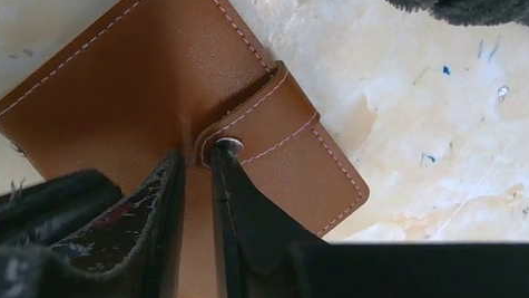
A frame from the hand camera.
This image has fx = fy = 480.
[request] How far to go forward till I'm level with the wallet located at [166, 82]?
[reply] Still 0.014 m.
